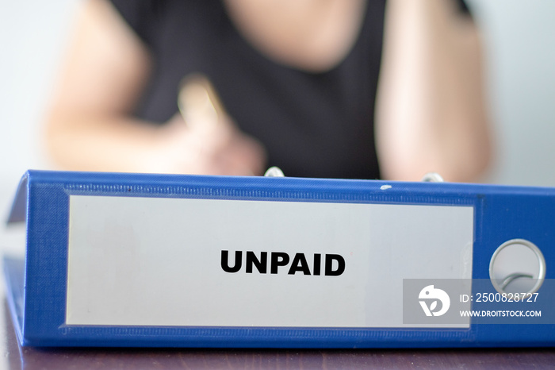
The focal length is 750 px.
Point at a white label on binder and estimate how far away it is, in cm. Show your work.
Location: (256, 284)
Endpoints: (69, 265), (468, 256)
Apparent span = sqrt((468 - 69)^2 + (265 - 256)^2) = 399 px
Real span ≈ 17.8 cm
Distance from the camera = focal length * real span / apparent span = 750 * 17.8 / 399 = 33.5 cm
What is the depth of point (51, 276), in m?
0.324
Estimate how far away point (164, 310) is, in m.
0.330
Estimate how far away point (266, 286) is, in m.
0.334
